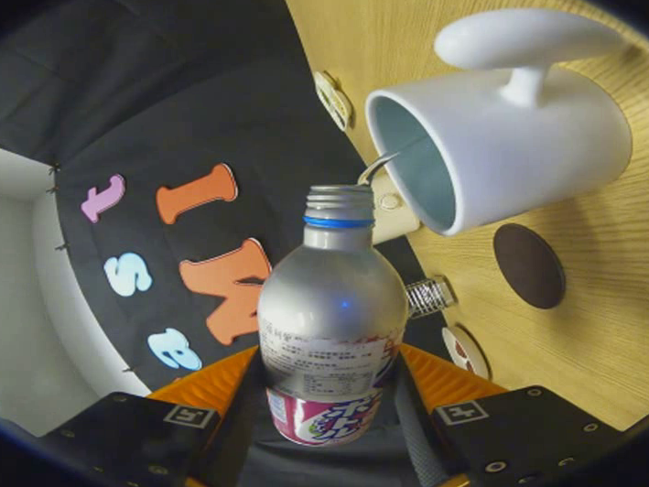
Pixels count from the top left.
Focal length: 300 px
The bottle at (331,308) is roughly 5.7 cm across.
From where the picture was taken, the white cup at (511,136) is about 7.6 cm away.
The distance between the camera and the dark round coaster comes out to 20.4 cm.
The bottle at (331,308) and the dark round coaster at (526,260) sit about 19.9 cm from each other.
